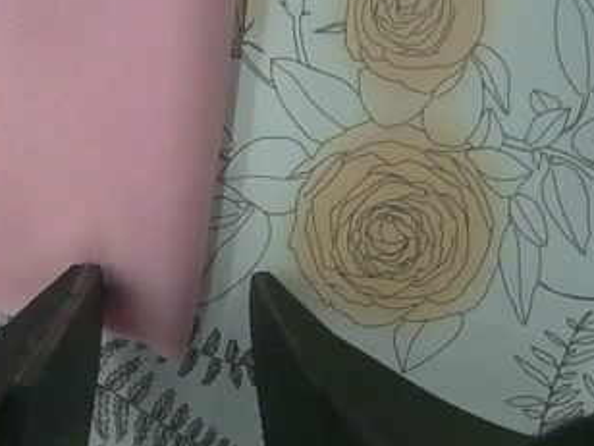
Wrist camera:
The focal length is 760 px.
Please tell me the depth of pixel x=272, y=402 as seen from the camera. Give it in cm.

About 11.4 cm

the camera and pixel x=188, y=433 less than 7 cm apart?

Nope

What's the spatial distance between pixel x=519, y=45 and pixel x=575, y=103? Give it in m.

About 0.015 m

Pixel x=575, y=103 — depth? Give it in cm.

About 15.0 cm

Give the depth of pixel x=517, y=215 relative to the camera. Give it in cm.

About 15.3 cm

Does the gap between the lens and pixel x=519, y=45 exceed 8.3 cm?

Yep

